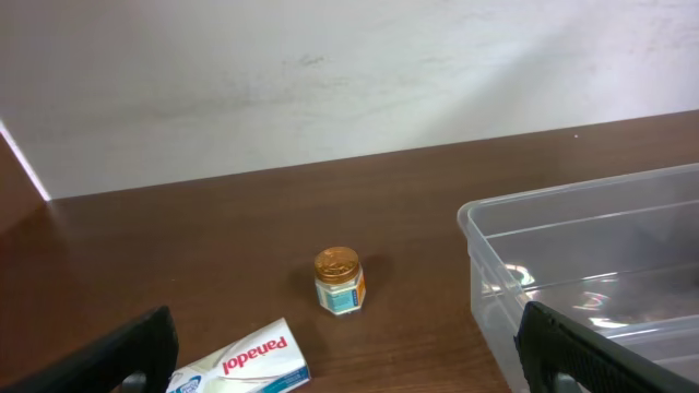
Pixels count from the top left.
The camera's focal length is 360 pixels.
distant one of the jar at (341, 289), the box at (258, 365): The jar.
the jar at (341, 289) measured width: 4 cm.
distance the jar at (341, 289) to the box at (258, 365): 9 cm.
